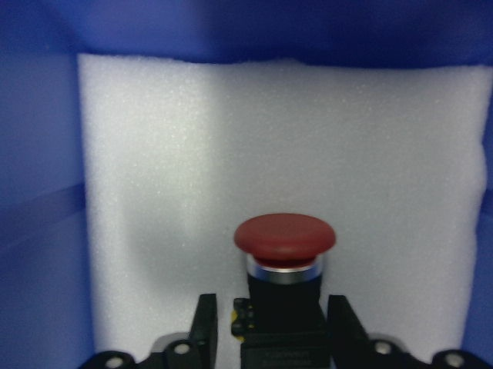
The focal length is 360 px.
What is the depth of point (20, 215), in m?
0.114
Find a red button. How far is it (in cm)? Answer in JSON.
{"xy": [280, 240], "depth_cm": 12.9}
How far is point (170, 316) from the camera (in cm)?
16.4
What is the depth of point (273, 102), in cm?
14.9
